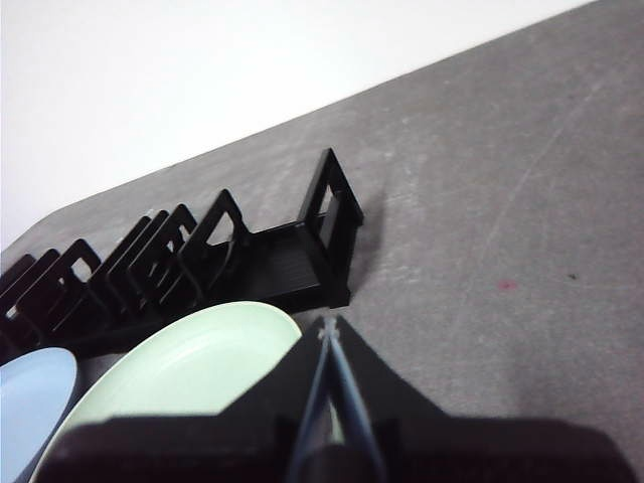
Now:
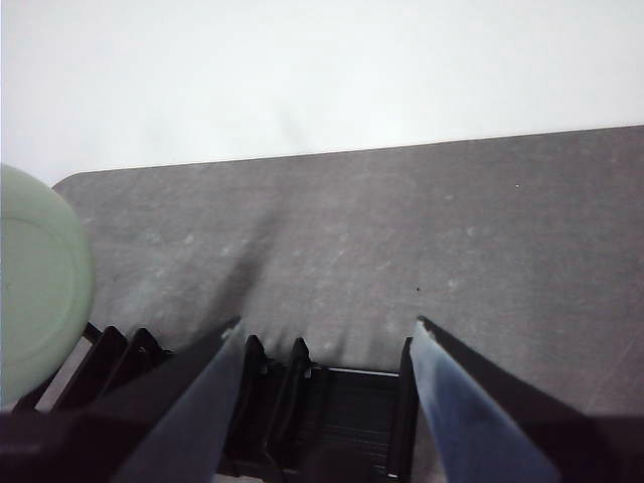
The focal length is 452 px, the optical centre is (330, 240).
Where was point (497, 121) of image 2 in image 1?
[421, 50]
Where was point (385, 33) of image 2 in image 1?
out of view
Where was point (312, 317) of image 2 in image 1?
[257, 218]
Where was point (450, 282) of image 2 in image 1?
[386, 154]
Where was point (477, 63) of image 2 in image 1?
out of view
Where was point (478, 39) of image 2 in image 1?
out of view
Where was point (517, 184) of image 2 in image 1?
[444, 82]
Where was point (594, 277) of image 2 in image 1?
[518, 104]
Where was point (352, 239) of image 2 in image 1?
[297, 162]
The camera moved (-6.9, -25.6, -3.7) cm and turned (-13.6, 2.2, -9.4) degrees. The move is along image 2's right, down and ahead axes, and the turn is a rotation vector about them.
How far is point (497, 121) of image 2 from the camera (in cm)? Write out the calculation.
Match in image 1: (421, 50)
Lens distortion: small
Corrected for the turn = (421, 50) rotated by (13.6, -2.2, 9.4) degrees = (458, -71)
Shift in y = -71 - 121 = -192 px
Pixels from centre = -71 - 240 = -311 px
Depth = (focal length × move down - pixels from centre × move ahead) / shift = (452 × (-25.6) - (-311) × (-3.7)) / (-192) = (-11571.2 - 1150.7) / (-192) = -12721.9 / (-192) = 66.3 cm
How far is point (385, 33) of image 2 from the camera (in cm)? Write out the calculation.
Match in image 1: out of view, so can't triangulate
Depth ≈ 62.0 cm
